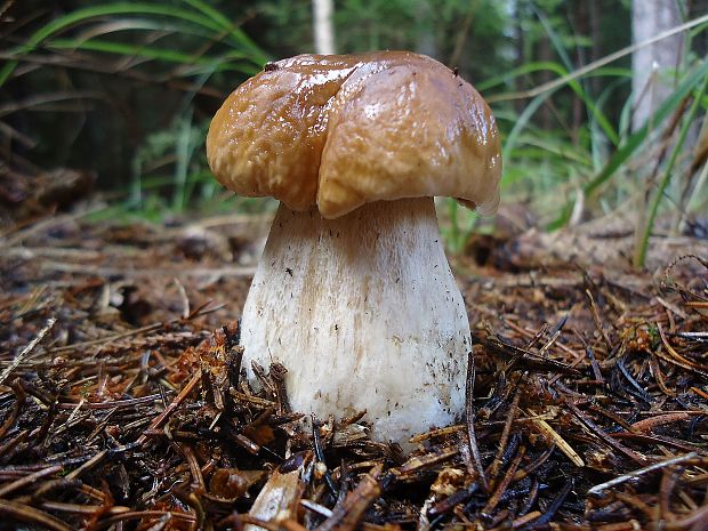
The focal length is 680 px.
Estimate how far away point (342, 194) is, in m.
0.183
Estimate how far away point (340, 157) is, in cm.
18.3
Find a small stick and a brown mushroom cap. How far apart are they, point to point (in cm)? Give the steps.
Small stick: at (641, 472), depth ~ 16.9 cm
Brown mushroom cap: at (355, 134), depth ~ 18.2 cm
Gap in the image plane ~ 11.2 cm
Depth gap = 18.2 - 16.9 = 1.3 cm
Straight-line distance = sqrt(gap in the image plane**2 + depth gap**2) = sqrt(11.2**2 + 1.3**2) = 11.3 cm
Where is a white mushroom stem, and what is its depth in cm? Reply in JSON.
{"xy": [362, 316], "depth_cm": 20.2}
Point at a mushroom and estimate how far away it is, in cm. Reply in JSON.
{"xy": [357, 230], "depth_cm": 20.9}
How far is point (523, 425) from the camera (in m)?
0.195
